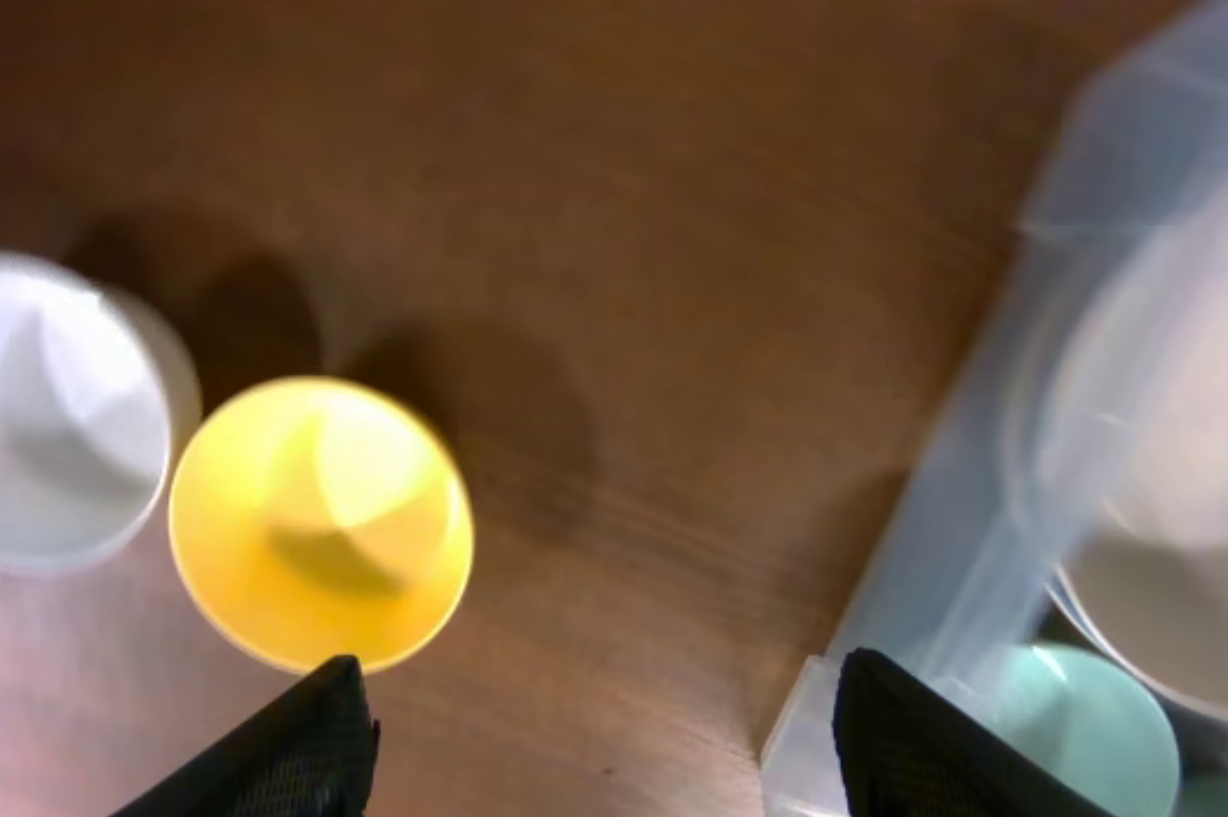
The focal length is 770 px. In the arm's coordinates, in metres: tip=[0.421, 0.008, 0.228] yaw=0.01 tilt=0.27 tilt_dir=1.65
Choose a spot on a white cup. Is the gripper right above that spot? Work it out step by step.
White cup: at (29, 383)
Where the gripper would land: (622, 403)
Gap right in the picture ≈ -0.261 m
Gap up in the picture ≈ 0.006 m
Picture right, in the arm's axes = (cos(yaw), sin(yaw)) = (cos(0.01), sin(0.01)) = (1.000, 0.010)
Picture up, in the arm's axes = (-sin(yaw), cos(yaw)) = (-0.010, 1.000)
Move = gap right × picture right + gap up × picture up = -0.261 × (1.000, 0.010) + 0.006 × (-0.010, 1.000) = (-0.261, 0.003) m
Target = tip + move = (0.421, 0.008) + (-0.261, 0.003) = (0.160, 0.011) m
Length of the move = √((-0.261)² + 0.003²) = 0.261 m
Lined up (within 0.02 m)? 0.261 ≥ 0.02, so no
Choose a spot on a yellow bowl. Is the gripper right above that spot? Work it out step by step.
Yellow bowl: at (320, 524)
Where the gripper would land: (622, 403)
Gap right in the picture ≈ -0.135 m
Gap up in the picture ≈ -0.057 m
Picture right, in the arm's axes = (cos(yaw), sin(yaw)) = (cos(0.01), sin(0.01)) = (1.000, 0.010)
Picture up, in the arm's axes = (-sin(yaw), cos(yaw)) = (-0.010, 1.000)
Move = gap right × picture right + gap up × picture up = -0.135 × (1.000, 0.010) + (-0.057) × (-0.010, 1.000) = (-0.134, -0.058) m
Target = tip + move = (0.421, 0.008) + (-0.134, -0.058) = (0.287, -0.050) m
Length of the move = √((-0.134)² + (-0.058)²) = 0.146 m
Lined up (within 0.02 m)? 0.146 ≥ 0.02, so no
